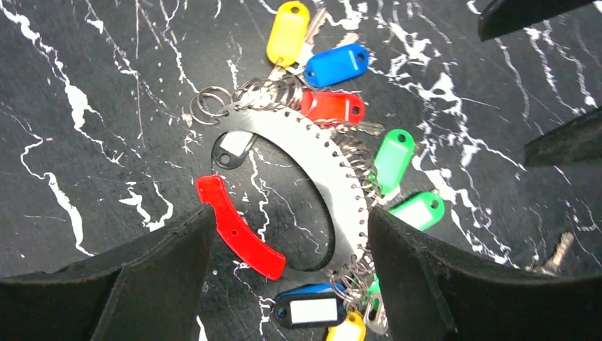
(1) If the goal is to move the gripper toward the red segment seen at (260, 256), is the correct sideways direction left or right?
Solution: Left.
(2) Does 0.05 metres of forward motion overshoot the red key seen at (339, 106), in terms of where the gripper's fingertips end up?
Solution: No.
(3) With the gripper not moving, is it right or left that the red key must go in the image to align with it?
Solution: Left.
(4) For the red key to reach the red segment, which vertical direction in the image does it need to move?
Solution: Down.
